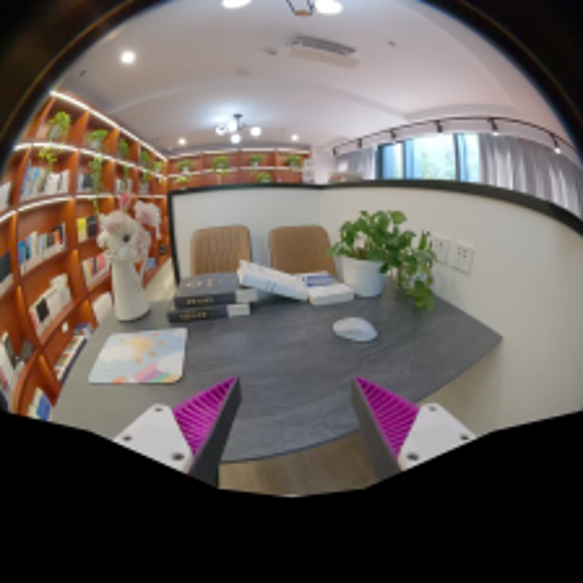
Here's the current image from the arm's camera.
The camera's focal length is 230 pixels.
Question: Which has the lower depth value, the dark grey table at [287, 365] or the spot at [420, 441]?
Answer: spot at [420, 441]

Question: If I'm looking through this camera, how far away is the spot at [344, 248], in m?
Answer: 0.685

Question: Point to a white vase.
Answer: [126, 264]

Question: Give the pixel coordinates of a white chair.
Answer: Not found

